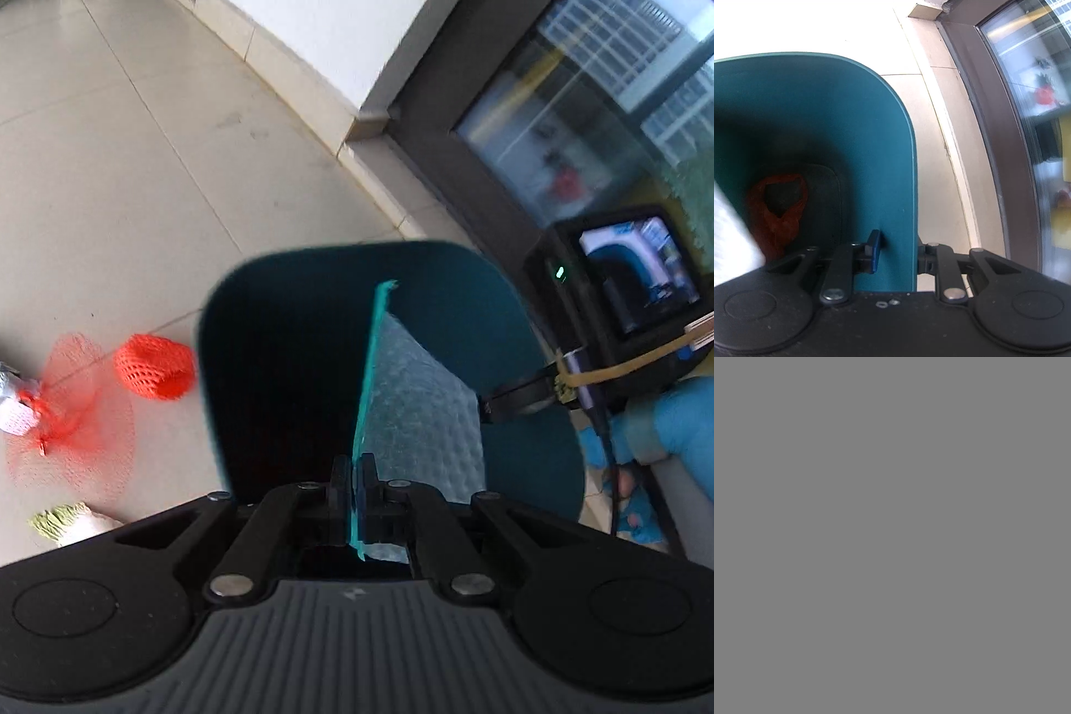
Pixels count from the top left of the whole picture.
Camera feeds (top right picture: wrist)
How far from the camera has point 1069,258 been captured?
36.2 centimetres

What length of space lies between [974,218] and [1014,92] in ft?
1.059

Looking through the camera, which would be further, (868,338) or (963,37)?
(963,37)

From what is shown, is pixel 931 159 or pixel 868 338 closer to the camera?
pixel 868 338

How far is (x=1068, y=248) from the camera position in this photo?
0.363 metres

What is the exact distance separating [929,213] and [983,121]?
0.253m

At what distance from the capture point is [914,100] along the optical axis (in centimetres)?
46.6

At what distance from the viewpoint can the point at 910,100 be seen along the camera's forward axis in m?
0.462

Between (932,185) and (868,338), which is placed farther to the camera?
(932,185)

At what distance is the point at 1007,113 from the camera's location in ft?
1.295

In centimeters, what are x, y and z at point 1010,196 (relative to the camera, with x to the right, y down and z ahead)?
(29.1, 4.2, 45.9)

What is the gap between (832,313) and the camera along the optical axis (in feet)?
0.158

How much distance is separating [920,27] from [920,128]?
299mm

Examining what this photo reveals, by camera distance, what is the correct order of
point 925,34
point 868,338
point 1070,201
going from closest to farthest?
point 868,338 → point 1070,201 → point 925,34

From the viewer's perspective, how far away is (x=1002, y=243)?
0.522 metres

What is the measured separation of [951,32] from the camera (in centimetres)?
43.1

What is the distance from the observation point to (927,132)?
47.1cm

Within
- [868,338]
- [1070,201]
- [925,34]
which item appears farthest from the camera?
[925,34]

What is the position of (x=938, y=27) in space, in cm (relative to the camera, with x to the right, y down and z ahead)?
(12.0, -42.0, 46.1)

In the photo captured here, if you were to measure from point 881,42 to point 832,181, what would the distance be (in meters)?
0.388

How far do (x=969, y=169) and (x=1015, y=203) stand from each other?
0.147m

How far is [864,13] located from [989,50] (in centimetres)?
34.5

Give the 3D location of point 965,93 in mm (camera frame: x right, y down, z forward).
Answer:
(185, -222, 488)
